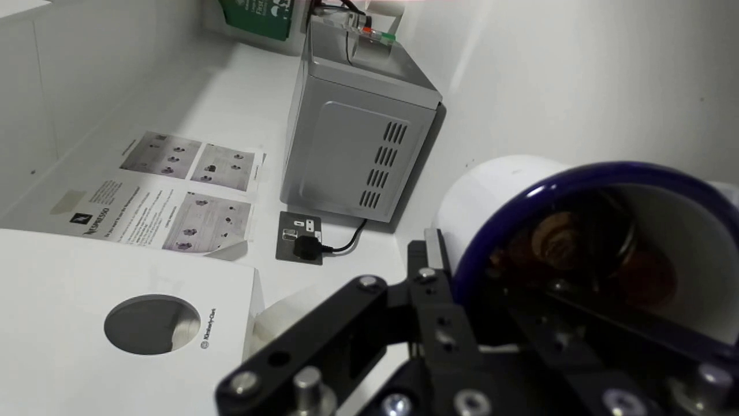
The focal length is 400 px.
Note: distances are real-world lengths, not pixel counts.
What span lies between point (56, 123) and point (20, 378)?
0.546 metres

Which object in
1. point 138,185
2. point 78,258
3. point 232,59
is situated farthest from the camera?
point 232,59

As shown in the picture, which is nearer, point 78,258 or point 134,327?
point 134,327

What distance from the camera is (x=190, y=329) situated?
402mm

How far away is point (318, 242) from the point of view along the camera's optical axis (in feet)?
2.432

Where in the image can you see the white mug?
(497, 181)

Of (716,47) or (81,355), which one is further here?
(81,355)

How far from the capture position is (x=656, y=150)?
0.323 metres

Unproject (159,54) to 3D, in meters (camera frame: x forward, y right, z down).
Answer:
(1.189, -0.615, -0.462)

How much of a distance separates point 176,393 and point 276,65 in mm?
1459

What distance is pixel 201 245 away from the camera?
66.7 cm

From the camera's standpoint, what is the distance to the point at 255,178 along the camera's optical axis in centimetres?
88.1

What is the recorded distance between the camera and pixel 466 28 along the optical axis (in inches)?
27.77

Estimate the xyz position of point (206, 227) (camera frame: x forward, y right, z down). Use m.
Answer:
(0.708, -0.281, 0.036)

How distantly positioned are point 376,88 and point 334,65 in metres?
0.079

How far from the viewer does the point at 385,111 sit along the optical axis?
694mm

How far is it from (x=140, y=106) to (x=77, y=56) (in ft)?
0.902

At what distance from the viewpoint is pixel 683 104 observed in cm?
30.8
